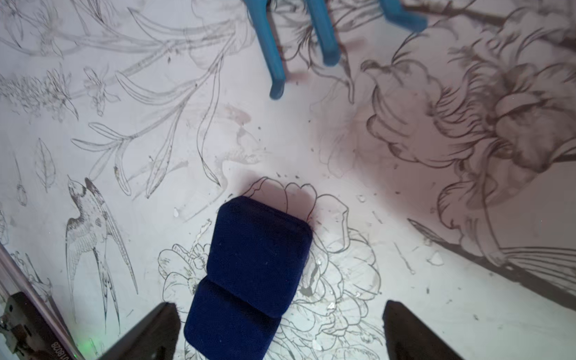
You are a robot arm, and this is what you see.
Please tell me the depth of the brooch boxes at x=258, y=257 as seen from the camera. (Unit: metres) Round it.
0.13 metres
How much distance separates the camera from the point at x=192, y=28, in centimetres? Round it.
15 centimetres
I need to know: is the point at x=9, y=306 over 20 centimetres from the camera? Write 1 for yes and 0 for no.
1
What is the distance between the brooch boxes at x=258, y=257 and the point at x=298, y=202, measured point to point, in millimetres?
39 millimetres
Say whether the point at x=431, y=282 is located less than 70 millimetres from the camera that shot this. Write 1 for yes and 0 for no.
0
